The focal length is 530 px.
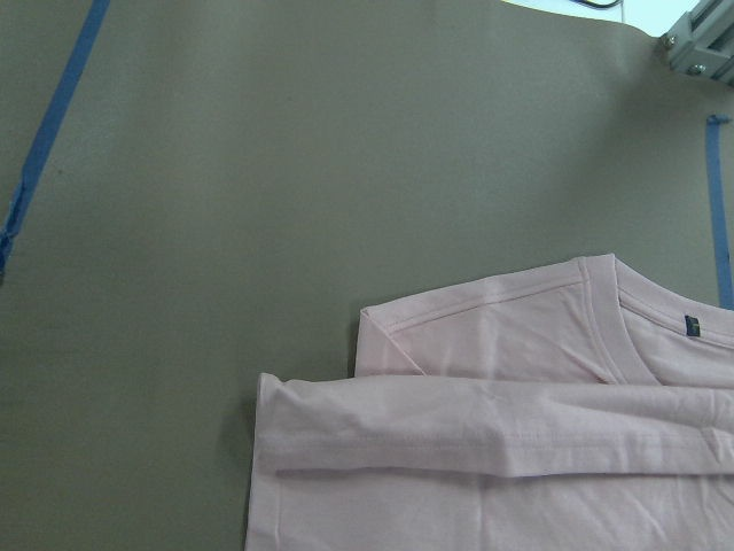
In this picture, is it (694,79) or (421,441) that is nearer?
(421,441)

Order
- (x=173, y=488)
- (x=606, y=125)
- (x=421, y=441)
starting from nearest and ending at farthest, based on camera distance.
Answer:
(x=173, y=488) < (x=421, y=441) < (x=606, y=125)

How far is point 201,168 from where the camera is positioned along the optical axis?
0.293 m

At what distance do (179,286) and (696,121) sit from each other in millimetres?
352

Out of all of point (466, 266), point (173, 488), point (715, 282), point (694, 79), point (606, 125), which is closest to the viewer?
point (173, 488)

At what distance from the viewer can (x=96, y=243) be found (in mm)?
271

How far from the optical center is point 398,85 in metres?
0.333

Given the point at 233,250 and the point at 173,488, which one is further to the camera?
the point at 233,250

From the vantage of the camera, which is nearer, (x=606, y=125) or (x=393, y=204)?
(x=393, y=204)

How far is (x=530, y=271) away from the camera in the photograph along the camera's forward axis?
305mm

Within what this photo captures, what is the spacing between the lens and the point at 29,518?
22.8cm

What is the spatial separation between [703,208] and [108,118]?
36.4cm

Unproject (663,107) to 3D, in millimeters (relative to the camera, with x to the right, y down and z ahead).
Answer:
(202, -117, 363)

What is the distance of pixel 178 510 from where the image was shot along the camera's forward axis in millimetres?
238

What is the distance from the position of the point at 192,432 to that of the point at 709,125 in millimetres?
380

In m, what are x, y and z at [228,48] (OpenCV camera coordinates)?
(-0.084, -0.138, 0.321)

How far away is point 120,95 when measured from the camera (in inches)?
11.80

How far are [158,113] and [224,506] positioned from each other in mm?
212

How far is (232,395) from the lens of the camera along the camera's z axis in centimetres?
25.8

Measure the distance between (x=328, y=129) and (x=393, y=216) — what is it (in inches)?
2.60

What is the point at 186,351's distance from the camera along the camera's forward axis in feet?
0.856

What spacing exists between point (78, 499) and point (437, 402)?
6.67 inches

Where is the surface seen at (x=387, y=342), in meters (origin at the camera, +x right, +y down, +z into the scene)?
(0.010, 0.033, 0.276)
